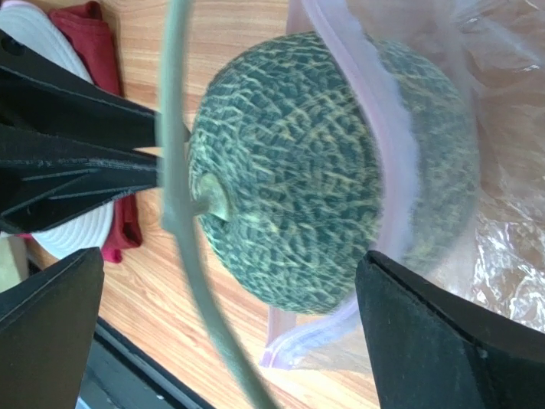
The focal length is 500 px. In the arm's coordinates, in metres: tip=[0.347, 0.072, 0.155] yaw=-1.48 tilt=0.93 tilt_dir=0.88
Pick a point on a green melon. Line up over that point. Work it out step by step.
Green melon: at (283, 155)
Where the gripper would land: (285, 234)
Offset right in the image ≈ -0.006 m
Offset up in the image ≈ 0.027 m
Image right, in the arm's axes = (cos(yaw), sin(yaw)) = (cos(-1.48), sin(-1.48)) = (0.091, -0.996)
Image up, in the arm's axes = (-sin(yaw), cos(yaw)) = (0.996, 0.091)
Move = offset right · image right + offset up · image up = -0.006 · (0.091, -0.996) + 0.027 · (0.996, 0.091) = (0.026, 0.008) m
Target = tip + move = (0.347, 0.072) + (0.026, 0.008) = (0.373, 0.080) m
Distance to move = √(0.026² + 0.008²) = 0.027 m
Lined up to begin with (within 0.02 m)? 0.027 ≥ 0.02, so no
